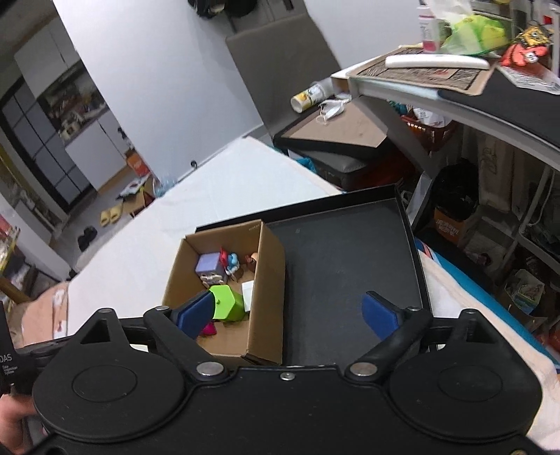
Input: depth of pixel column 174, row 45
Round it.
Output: 122 centimetres
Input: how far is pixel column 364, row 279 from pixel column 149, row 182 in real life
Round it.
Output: 172 centimetres
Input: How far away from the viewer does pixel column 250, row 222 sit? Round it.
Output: 40 centimetres
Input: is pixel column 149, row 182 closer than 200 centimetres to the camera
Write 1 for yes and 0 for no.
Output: 1
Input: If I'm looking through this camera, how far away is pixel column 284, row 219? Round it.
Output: 52 centimetres
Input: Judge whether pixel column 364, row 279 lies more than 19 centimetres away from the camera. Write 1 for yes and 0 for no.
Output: 1
